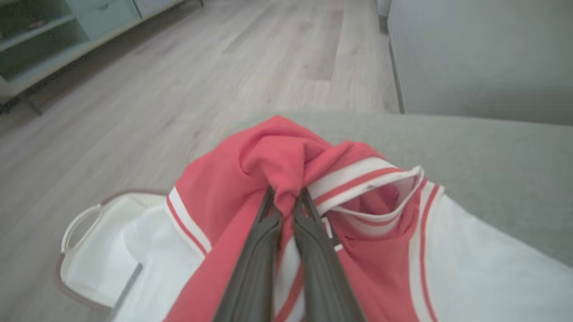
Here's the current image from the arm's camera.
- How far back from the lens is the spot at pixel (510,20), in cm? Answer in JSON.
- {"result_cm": 46.5}
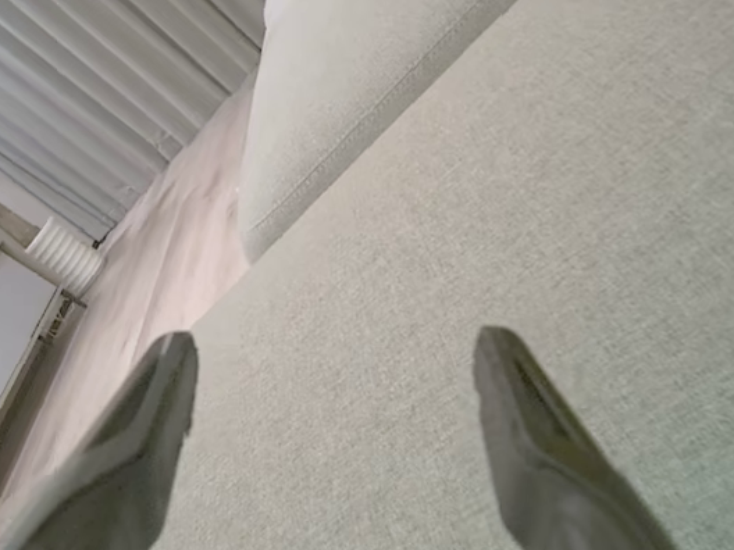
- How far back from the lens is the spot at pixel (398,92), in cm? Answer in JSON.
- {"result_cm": 64.8}
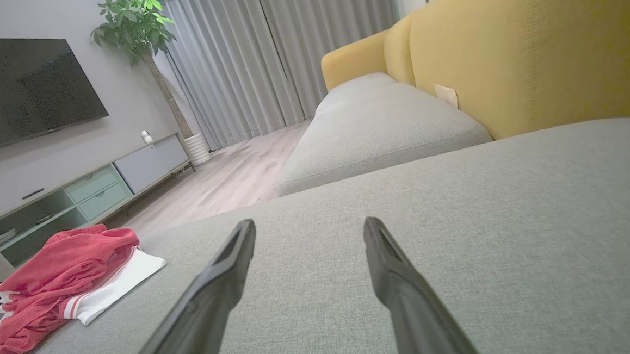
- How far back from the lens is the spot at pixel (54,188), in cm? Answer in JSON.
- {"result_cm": 176.3}
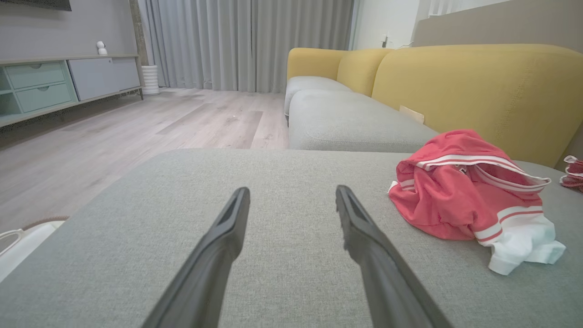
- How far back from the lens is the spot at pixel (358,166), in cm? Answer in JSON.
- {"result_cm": 44.6}
